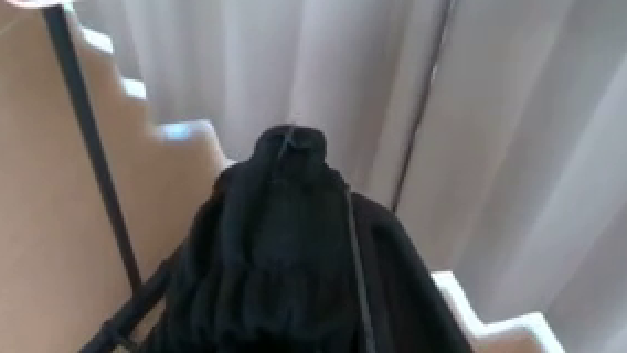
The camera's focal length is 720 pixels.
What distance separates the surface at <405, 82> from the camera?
around 3.4 feet
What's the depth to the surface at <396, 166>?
around 3.9 feet
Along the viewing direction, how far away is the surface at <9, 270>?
around 4.3 feet
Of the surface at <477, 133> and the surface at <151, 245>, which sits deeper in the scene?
the surface at <151, 245>
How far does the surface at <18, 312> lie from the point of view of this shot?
around 4.1 feet
